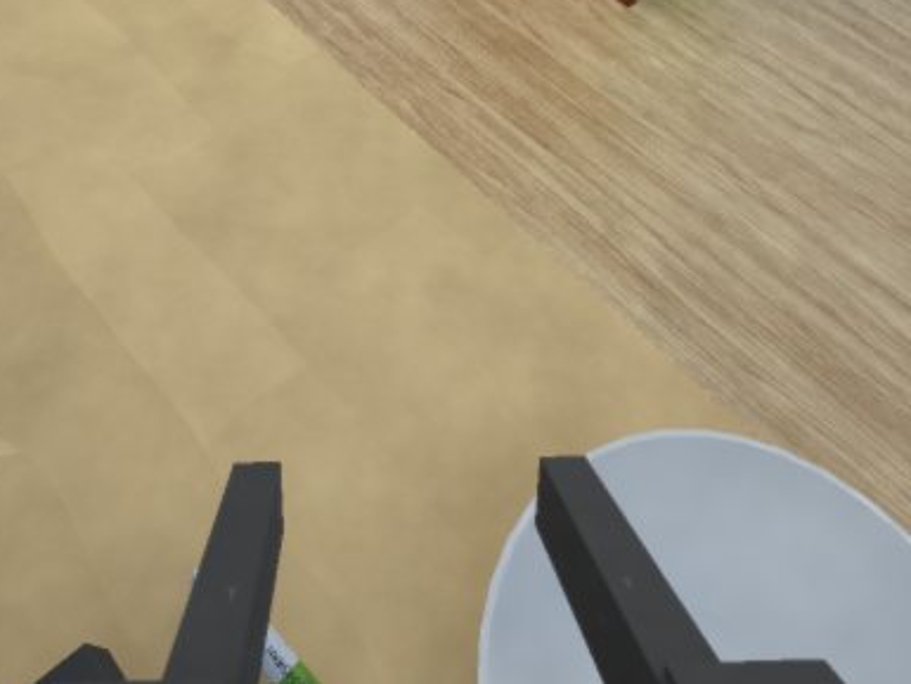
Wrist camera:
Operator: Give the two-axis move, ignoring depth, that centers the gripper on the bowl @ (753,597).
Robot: Move the gripper 16.2 cm to the right and 13.8 cm down.
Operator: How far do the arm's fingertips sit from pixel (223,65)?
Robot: Distance is 38.9 cm.
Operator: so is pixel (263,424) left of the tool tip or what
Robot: yes
